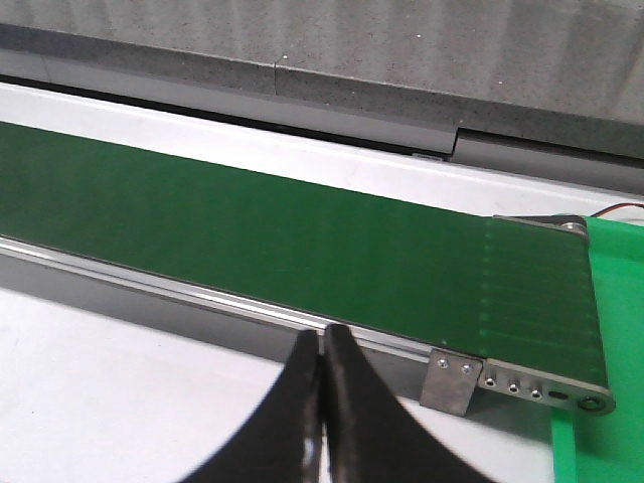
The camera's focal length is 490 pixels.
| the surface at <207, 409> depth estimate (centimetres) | 37.3 |
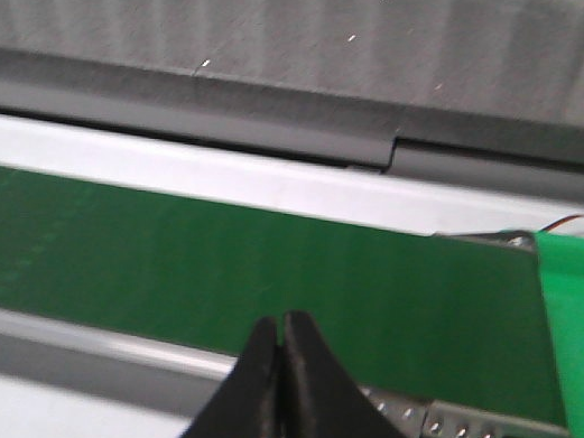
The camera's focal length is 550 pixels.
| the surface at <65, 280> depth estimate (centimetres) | 38.5 |
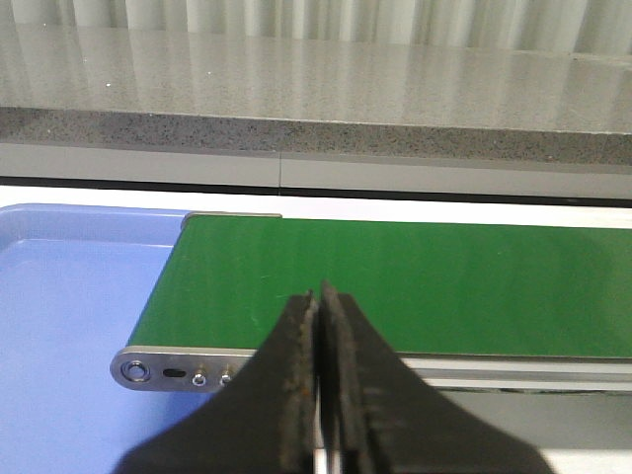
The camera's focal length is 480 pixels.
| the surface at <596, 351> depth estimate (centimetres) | 27.4 |
